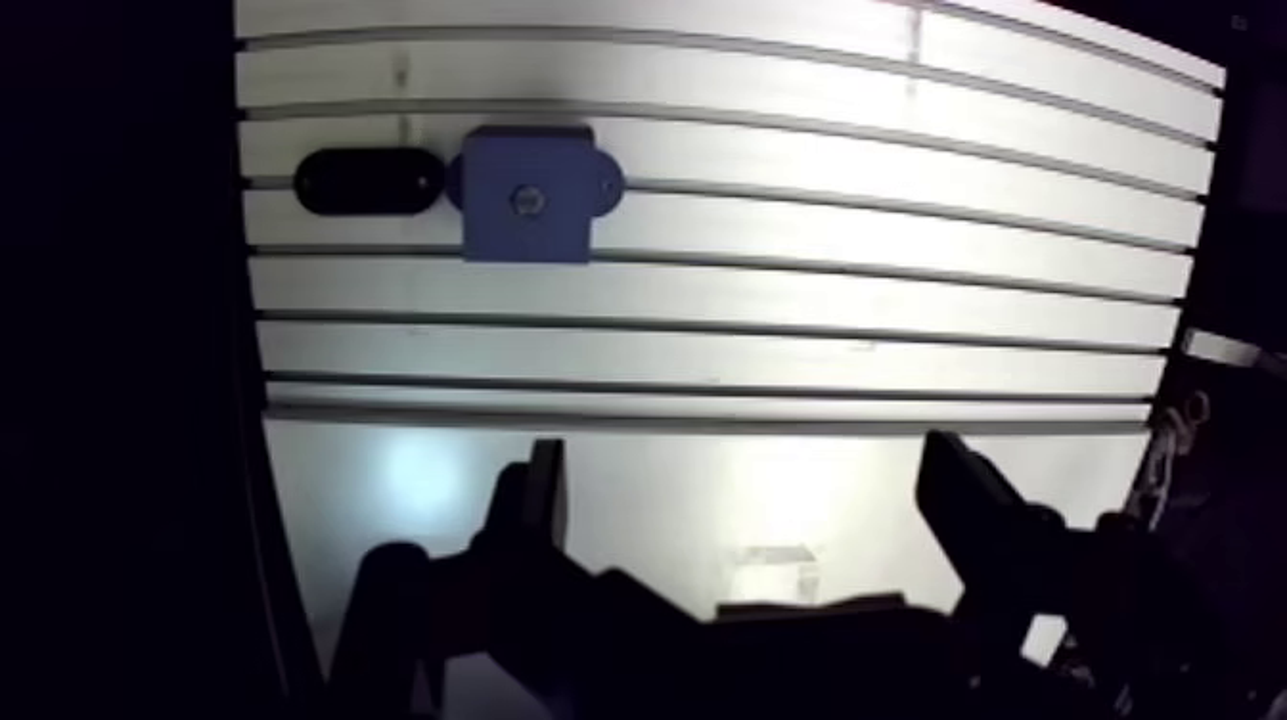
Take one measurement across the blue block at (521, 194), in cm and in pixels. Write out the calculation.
Real size ≈ 11.5 cm
Opposite edges: (449, 194), (623, 194)
Size in pixels = 623 − 449 = 174 px
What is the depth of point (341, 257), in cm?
49.0
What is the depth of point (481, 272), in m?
0.500
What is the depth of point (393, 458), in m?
0.544
